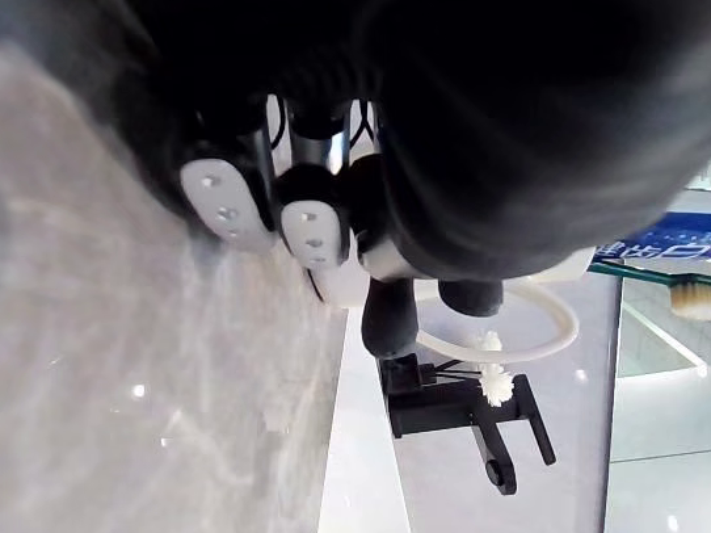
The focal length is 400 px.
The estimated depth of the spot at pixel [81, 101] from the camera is 0.077 metres.
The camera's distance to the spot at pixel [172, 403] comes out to 0.092 metres.
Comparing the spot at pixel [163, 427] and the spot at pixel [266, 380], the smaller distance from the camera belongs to the spot at pixel [163, 427].
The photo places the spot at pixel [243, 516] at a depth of 0.115 metres.
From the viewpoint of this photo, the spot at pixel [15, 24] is 0.065 metres away.
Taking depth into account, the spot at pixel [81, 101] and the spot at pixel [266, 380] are 0.098 metres apart.
